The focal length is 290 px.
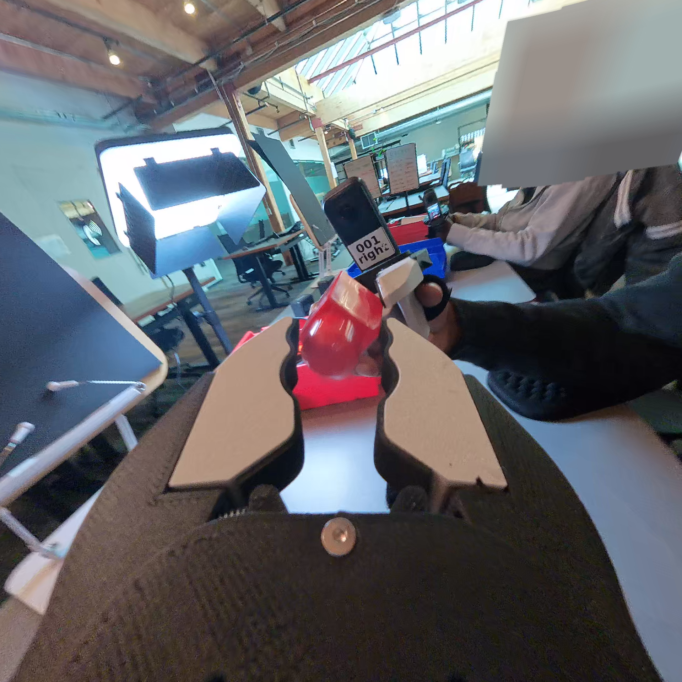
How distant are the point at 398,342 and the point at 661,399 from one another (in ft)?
1.748

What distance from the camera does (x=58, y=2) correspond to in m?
2.497

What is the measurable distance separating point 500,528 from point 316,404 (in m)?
0.476

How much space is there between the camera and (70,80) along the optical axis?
3.622 metres

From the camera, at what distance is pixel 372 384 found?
1.608 ft

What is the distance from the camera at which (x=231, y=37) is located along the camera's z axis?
4152 millimetres

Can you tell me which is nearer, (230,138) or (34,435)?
(34,435)

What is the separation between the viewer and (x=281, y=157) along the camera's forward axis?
1.118 m

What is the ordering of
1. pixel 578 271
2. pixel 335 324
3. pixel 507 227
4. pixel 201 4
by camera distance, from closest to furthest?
pixel 335 324
pixel 578 271
pixel 507 227
pixel 201 4

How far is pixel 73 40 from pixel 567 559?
19.239 ft

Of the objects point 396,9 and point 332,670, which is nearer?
point 332,670

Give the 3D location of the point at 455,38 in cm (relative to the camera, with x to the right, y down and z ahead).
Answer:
(195.1, -512.9, 485.8)

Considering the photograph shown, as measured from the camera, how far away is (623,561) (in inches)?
9.33

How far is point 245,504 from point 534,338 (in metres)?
0.343

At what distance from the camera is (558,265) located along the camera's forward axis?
93.3 cm

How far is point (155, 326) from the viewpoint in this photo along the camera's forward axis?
1.865m

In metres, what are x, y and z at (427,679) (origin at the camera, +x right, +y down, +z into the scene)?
(0.011, 0.043, 0.036)

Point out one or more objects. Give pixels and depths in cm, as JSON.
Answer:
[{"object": "glossy red plastic block", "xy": [339, 334], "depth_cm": 12.7}, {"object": "shiny metal screw", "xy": [338, 536], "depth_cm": 5.2}]
